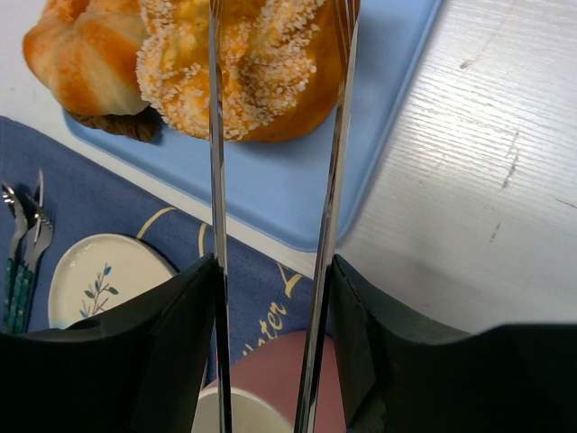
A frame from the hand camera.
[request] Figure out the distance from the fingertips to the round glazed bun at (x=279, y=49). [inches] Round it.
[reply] roughly 4 inches
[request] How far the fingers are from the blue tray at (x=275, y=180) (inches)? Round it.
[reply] The fingertips are 5 inches from the blue tray at (x=275, y=180).
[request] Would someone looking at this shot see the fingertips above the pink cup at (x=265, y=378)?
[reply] Yes.
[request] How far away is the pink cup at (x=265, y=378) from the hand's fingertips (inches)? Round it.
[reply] That's about 3 inches.
